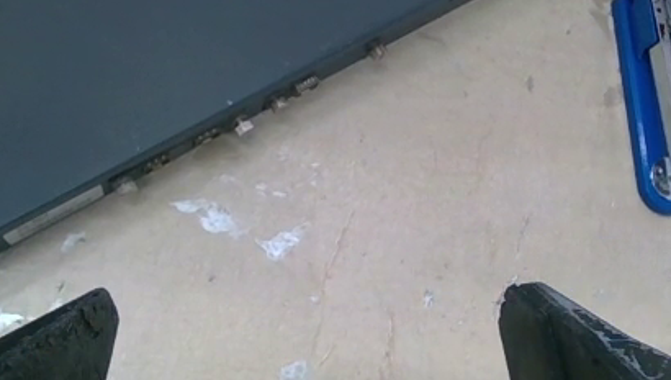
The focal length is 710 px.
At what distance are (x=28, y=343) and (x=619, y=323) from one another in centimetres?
37.7

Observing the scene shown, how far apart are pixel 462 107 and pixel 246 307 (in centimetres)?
17.7

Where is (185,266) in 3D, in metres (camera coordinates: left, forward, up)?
(0.078, 0.370, -0.040)

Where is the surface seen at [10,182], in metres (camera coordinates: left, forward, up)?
(0.146, 0.321, 0.003)

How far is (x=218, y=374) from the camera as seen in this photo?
0.359 metres

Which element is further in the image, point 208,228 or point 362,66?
point 362,66

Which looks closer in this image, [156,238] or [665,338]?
[156,238]

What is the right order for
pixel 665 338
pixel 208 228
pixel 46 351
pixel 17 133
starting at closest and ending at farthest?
pixel 46 351, pixel 17 133, pixel 208 228, pixel 665 338

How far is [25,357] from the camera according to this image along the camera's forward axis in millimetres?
105

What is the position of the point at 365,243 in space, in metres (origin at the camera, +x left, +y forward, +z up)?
(-0.017, 0.393, -0.030)

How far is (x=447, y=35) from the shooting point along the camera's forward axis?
1.449ft

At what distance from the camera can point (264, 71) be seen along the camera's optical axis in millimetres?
361

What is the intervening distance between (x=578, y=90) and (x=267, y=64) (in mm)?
212

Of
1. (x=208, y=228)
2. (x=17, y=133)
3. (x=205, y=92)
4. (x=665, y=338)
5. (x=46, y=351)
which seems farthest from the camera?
(x=665, y=338)

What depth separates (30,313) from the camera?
1.142 ft

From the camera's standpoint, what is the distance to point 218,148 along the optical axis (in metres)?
0.390

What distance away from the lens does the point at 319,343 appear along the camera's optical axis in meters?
0.373

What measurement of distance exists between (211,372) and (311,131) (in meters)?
0.142

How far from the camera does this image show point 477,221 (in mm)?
411

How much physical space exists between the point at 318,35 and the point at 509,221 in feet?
0.515

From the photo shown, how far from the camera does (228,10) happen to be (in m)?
0.367

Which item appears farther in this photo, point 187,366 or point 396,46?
point 396,46

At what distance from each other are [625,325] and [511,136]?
0.431ft
